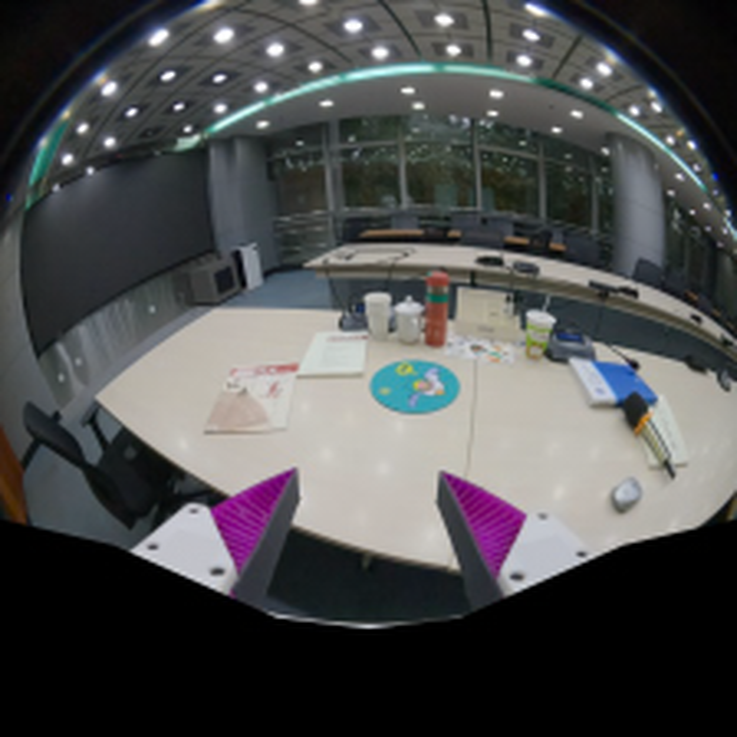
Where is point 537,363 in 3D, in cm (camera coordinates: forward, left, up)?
(75.2, -50.2, 1.2)

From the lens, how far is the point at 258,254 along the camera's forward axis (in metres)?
4.67

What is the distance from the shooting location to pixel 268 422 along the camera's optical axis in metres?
0.62

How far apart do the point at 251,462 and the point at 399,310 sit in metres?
0.58

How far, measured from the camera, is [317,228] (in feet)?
16.43

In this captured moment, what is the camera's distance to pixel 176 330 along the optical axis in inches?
130.90

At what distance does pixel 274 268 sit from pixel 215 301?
1.77 meters

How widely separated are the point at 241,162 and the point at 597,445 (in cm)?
547.3

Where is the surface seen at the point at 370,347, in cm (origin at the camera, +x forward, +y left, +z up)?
(88.8, -0.4, 6.3)

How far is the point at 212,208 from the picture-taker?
3.61 m

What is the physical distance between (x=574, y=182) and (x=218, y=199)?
650.7 centimetres

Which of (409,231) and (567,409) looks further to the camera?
(409,231)

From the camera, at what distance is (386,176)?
439.2 cm

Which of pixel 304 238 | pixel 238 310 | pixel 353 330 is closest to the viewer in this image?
pixel 353 330

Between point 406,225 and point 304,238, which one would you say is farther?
point 304,238

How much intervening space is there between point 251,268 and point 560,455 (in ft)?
15.57

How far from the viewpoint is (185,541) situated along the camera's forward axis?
70mm

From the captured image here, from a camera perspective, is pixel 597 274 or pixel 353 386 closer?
pixel 353 386

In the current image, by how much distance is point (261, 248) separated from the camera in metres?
4.71

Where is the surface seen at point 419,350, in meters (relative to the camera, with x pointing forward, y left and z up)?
(0.856, -0.152, 0.052)

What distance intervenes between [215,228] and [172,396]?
171.97 inches

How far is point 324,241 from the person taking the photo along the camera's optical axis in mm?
5134

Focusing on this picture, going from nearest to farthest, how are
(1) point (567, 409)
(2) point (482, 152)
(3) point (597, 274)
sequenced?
(1) point (567, 409) < (3) point (597, 274) < (2) point (482, 152)
